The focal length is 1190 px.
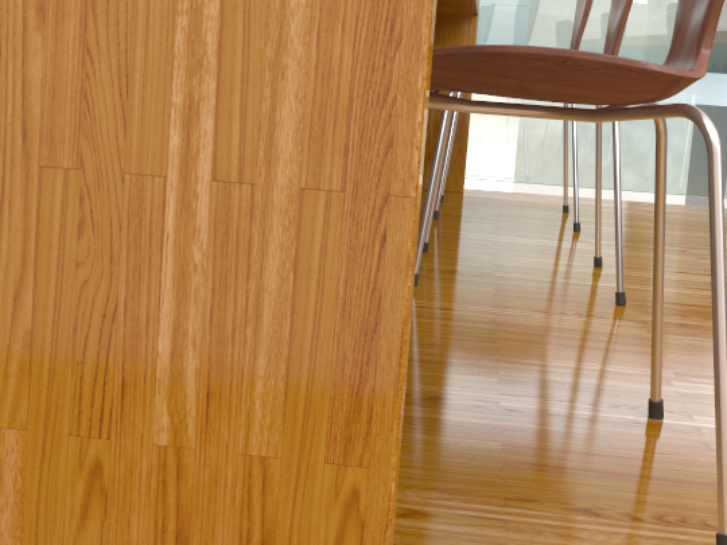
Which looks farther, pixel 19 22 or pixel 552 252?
pixel 552 252

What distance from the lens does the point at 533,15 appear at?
3.79m

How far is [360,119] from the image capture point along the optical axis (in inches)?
24.8

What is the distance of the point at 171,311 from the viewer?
0.66 meters

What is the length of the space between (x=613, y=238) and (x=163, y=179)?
7.89 ft

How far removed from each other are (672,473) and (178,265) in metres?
0.72

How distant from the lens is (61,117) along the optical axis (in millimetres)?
644

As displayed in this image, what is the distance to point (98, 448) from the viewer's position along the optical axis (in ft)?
2.21

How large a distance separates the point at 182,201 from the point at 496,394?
854 millimetres

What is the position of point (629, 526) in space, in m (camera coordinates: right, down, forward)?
(0.23, 0.22, 1.05)

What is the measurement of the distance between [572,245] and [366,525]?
85.2 inches

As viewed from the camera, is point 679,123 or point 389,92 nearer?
point 389,92

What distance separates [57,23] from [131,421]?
223 mm

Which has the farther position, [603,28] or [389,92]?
[603,28]

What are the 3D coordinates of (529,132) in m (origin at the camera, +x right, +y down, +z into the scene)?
(0.54, -0.45, 3.86)

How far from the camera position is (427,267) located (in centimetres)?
231

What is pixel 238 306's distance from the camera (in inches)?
25.7

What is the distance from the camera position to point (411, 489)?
1.10 m

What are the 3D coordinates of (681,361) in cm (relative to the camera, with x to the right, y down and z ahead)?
(45, 12, 169)

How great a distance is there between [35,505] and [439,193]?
7.95 feet

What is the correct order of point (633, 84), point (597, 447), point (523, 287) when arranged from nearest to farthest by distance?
1. point (633, 84)
2. point (597, 447)
3. point (523, 287)

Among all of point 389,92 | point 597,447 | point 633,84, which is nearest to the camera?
point 389,92

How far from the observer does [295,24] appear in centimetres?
62
